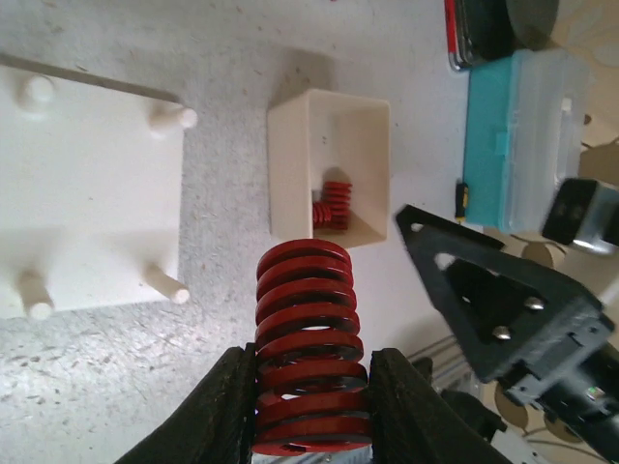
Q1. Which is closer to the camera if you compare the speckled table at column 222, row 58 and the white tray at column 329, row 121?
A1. the speckled table

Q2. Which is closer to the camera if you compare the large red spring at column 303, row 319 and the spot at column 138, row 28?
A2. the large red spring at column 303, row 319

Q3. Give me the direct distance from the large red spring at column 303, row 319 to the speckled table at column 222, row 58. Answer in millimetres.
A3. approx. 308 millimetres

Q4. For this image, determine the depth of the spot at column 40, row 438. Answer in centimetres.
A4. approx. 27.7 centimetres

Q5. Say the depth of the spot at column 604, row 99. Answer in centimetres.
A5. approx. 58.4 centimetres

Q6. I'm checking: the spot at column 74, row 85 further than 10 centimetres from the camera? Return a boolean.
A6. true

